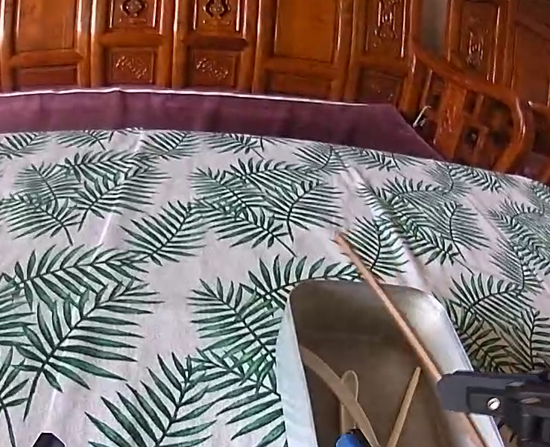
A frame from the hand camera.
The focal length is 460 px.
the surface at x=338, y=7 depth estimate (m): 1.21
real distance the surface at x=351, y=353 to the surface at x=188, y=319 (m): 0.13
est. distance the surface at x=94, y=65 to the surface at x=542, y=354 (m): 1.20
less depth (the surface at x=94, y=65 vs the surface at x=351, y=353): surface at x=351, y=353
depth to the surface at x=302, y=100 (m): 1.22
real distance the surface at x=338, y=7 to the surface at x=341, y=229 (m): 0.97
